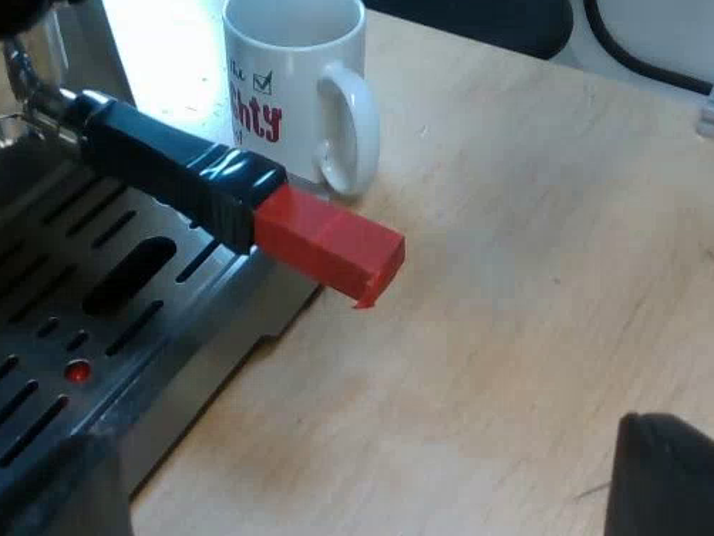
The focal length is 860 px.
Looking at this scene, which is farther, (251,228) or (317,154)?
(317,154)

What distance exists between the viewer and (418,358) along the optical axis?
43.7 centimetres

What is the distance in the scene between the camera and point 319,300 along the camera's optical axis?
0.46 metres

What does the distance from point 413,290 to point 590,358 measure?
0.326ft

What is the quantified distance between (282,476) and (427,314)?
124 millimetres

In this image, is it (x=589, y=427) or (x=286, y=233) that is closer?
(x=286, y=233)

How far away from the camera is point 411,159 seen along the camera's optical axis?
0.55m

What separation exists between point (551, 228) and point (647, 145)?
0.370ft

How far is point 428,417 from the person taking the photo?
41.1cm

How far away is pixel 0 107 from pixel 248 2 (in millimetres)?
240

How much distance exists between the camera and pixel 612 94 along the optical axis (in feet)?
2.02

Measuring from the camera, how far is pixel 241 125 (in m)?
0.52

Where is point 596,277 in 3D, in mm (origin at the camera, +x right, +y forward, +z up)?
(133, 483, -6)

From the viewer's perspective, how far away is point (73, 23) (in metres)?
0.42

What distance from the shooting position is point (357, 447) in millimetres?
397

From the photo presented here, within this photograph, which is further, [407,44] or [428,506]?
[407,44]

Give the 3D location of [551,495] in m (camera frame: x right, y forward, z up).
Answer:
(0.086, 0.383, -0.101)

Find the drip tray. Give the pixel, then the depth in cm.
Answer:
(34, 361), 35.5 cm
